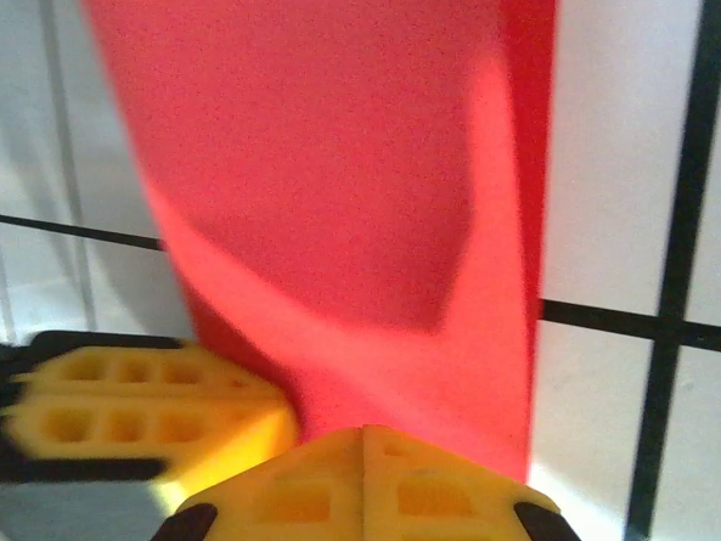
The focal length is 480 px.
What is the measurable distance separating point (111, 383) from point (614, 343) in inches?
4.40

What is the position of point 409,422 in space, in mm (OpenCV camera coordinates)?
(11, 35, 110)

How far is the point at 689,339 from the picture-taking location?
0.075 meters

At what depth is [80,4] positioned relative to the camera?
0.518 feet

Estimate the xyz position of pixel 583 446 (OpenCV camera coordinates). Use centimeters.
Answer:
(4.1, 3.2, 8.8)

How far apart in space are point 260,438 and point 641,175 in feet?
0.321

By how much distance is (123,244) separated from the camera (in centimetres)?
17.1

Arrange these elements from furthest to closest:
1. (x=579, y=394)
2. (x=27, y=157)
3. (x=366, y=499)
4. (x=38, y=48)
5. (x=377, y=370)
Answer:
(x=27, y=157) → (x=38, y=48) → (x=377, y=370) → (x=579, y=394) → (x=366, y=499)

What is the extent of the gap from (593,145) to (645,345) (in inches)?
1.33

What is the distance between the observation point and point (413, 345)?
102 millimetres

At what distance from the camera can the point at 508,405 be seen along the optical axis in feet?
0.311

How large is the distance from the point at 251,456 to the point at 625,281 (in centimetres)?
9.0

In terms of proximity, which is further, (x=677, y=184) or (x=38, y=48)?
(x=38, y=48)

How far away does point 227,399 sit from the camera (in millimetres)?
120

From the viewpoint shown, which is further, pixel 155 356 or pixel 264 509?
pixel 155 356

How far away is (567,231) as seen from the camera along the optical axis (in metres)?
0.083

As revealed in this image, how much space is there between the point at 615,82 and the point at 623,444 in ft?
0.199

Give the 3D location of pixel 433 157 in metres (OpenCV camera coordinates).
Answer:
(0.013, -0.020, 0.085)

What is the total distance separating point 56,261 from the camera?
20.8cm

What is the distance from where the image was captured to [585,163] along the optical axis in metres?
0.079

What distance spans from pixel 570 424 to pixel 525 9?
7.3 cm

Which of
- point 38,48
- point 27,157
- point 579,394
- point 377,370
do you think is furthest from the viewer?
point 27,157

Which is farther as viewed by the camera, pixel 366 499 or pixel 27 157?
pixel 27 157
